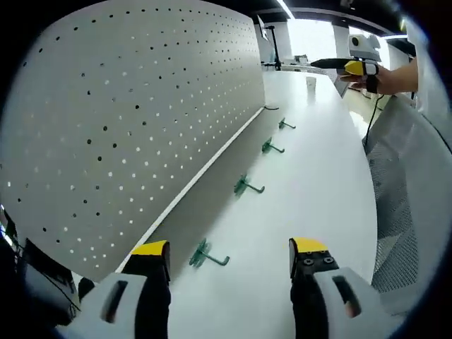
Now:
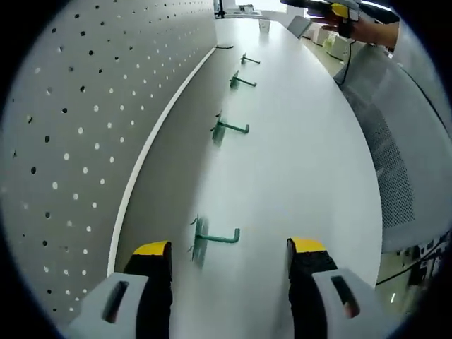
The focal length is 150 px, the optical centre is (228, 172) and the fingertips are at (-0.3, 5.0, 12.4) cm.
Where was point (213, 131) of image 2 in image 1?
[236, 187]
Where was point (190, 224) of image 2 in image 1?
[197, 244]
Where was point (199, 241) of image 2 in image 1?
[200, 255]
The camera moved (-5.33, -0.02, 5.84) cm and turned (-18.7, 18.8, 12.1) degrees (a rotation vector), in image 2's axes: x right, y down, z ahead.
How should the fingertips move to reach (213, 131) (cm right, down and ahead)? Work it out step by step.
In image 1: (236, 187)
Lens distortion: small
Corrected for the turn = (236, 187) rotated by (18.7, -18.8, -12.1) degrees = (183, 140)
Disparity in x = 183 - 213 = -30 px
Pixels from centre = 183 - 228 = -45 px
Depth = (focal length * move right - pixels from centre * move ahead) / disparity = (150 * (-5.33) - (-45) * 5.84) / (-30) = (-799.5 - (-262.8)) / (-30) = -536.7 / (-30) = 17.9 cm
Right of the camera = (x - centre x) * depth / focal length = (213 - 228) * 17.9 / 150 = -1.8 cm
Down from the camera = (y - centre y) * depth / focal length = (131 - 172) * 17.9 / 150 = -4.9 cm
Offset = (right, down, depth) - fingertips = (-1.8, -4.9, 17.9) - (-0.3, 5.0, 12.4) = (-1.5, -9.9, 5.5) cm
If I closed now, would that point be between the fingertips? no
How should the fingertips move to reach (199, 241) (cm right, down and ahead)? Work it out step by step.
In image 1: (200, 255)
Lens distortion: large, but it mostly cancels out here
Corrected for the turn = (200, 255) rotated by (18.7, -18.8, -12.1) degrees = (165, 213)
Disparity in x = 165 - 199 = -34 px
Pixels from centre = 165 - 228 = -63 px
Depth = (focal length * move right - pixels from centre * move ahead) / disparity = (150 * (-5.33) - (-63) * 5.84) / (-34) = (-799.5 - (-367.92)) / (-34) = -431.58 / (-34) = 12.7 cm
Right of the camera ≈ -2.7 cm
Down from the camera ≈ 6.4 cm
Offset = (right, down, depth) - fingertips = (-2.7, 6.4, 12.7) - (-0.3, 5.0, 12.4) = (-2.4, 1.4, 0.3) cm
If I closed now, would that point be between the fingertips? maybe
